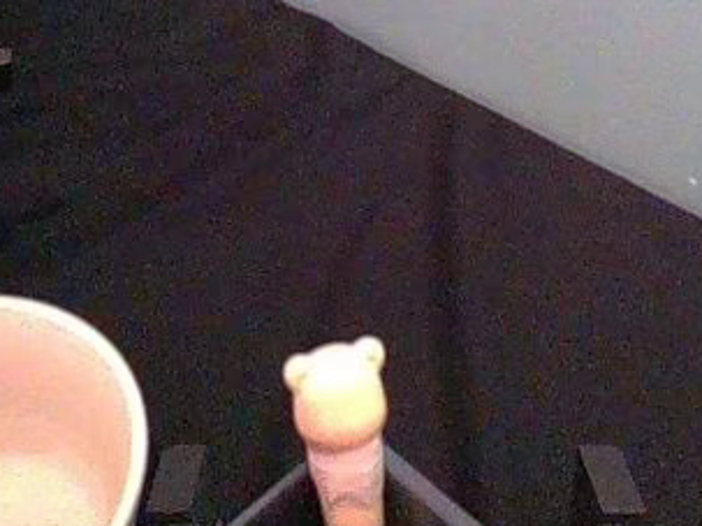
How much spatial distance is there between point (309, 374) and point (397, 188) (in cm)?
28.6

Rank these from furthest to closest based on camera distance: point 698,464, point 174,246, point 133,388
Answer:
1. point 174,246
2. point 698,464
3. point 133,388

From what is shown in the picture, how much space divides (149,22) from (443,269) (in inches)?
11.03

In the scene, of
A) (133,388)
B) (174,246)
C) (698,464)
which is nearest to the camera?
(133,388)

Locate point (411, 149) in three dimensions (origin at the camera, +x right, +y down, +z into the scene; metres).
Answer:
(0.032, -0.061, 0.483)

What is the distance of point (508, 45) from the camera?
487 millimetres

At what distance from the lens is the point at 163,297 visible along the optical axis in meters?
0.41

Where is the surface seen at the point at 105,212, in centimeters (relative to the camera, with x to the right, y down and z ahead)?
(-12.1, -2.6, 45.0)

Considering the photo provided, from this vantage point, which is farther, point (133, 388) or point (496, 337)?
point (496, 337)

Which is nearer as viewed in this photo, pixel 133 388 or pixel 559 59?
pixel 133 388

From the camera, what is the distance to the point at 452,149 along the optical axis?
48.3 cm

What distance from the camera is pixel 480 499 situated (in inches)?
13.52

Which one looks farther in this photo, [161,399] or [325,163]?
[325,163]

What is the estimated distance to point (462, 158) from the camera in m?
0.48

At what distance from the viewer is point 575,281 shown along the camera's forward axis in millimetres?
417

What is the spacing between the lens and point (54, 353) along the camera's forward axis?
307 millimetres

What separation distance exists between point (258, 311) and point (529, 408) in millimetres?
123

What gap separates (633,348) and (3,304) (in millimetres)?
251

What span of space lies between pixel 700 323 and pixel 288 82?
263mm

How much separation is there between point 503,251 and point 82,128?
24.0cm

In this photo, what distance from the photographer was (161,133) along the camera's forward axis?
49.4 cm

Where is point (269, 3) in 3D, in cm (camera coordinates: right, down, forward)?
(-5.3, -17.1, 58.9)

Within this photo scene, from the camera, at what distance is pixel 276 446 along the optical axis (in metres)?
0.36
